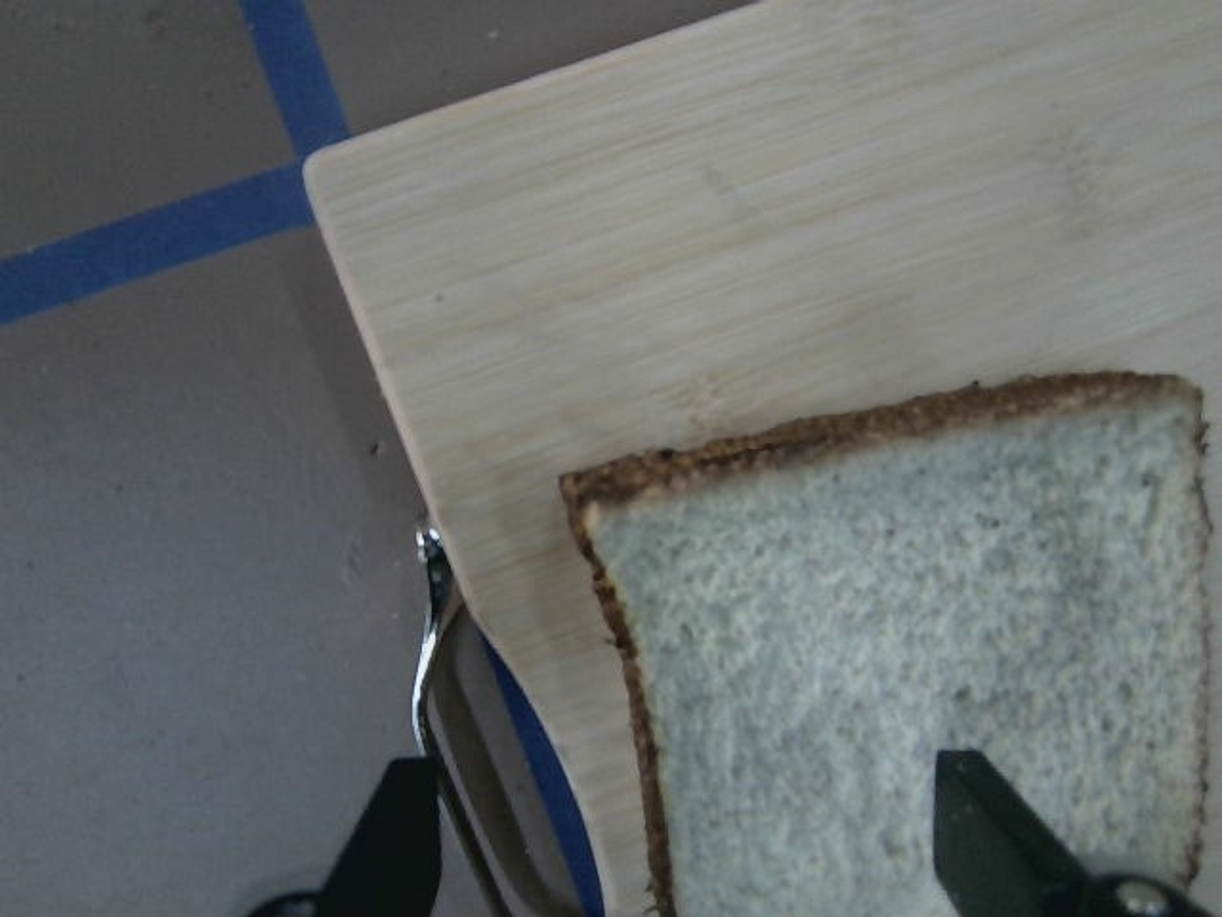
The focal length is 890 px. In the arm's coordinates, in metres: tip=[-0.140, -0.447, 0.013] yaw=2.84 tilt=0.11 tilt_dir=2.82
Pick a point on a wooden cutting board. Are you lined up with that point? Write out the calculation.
Wooden cutting board: at (766, 214)
Spot straight below the gripper: (680, 778)
Error right in the picture ≈ 0.016 m
Error up in the picture ≈ 0.099 m
Picture right, in the arm's axes = (cos(yaw), sin(yaw)) = (cos(2.84), sin(2.84)) = (-0.955, 0.297)
Picture up, in the arm's axes = (-sin(yaw), cos(yaw)) = (-0.297, -0.955)
Move = error right * picture right + error up * picture up = 0.016 * (-0.955, 0.297) + 0.099 * (-0.297, -0.955) = (-0.045, -0.090) m
Goal = tip + move = (-0.140, -0.447) + (-0.045, -0.090) = (-0.185, -0.537) m
Length of the move = sqrt((-0.045)^2 + (-0.090)^2) = 0.101 m
Lined up (within 0.02 m)? 0.101 >= 0.02, so no
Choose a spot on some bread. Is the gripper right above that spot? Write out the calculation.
Bread: at (846, 597)
Spot straight below the gripper: (680, 778)
Error right in the picture ≈ 0.027 m
Error up in the picture ≈ 0.036 m
Picture right, in the arm's axes = (cos(yaw), sin(yaw)) = (cos(2.84), sin(2.84)) = (-0.955, 0.297)
Picture up, in the arm's axes = (-sin(yaw), cos(yaw)) = (-0.297, -0.955)
Move = error right * picture right + error up * picture up = 0.027 * (-0.955, 0.297) + 0.036 * (-0.297, -0.955) = (-0.036, -0.026) m
Goal = tip + move = (-0.140, -0.447) + (-0.036, -0.026) = (-0.176, -0.473) m
Length of the move = sqrt((-0.036)^2 + (-0.026)^2) = 0.044 m
Lined up (within 0.02 m)? 0.044 >= 0.02, so no
